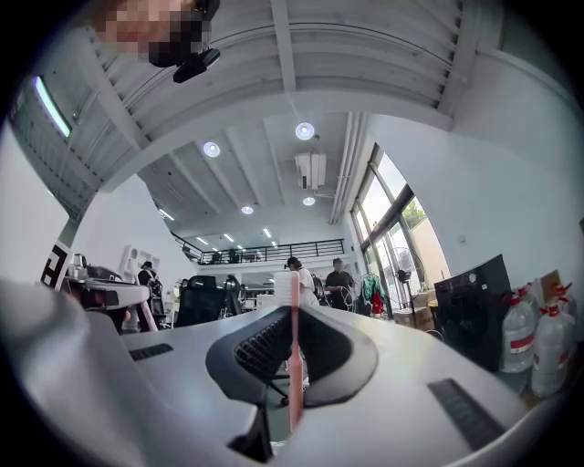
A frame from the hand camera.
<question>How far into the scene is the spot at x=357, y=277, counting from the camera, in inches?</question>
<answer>It's 207.3 inches away.</answer>
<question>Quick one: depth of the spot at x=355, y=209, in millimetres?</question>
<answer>It's roughly 5854 millimetres from the lens.</answer>
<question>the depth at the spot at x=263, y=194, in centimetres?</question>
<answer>Somewhere near 718.9 centimetres.</answer>
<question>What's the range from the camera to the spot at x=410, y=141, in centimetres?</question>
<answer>177.3 centimetres or so.</answer>
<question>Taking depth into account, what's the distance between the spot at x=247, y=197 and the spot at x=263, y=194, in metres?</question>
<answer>The distance is about 0.935 metres.</answer>
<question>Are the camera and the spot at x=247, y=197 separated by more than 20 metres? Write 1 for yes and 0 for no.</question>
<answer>0</answer>
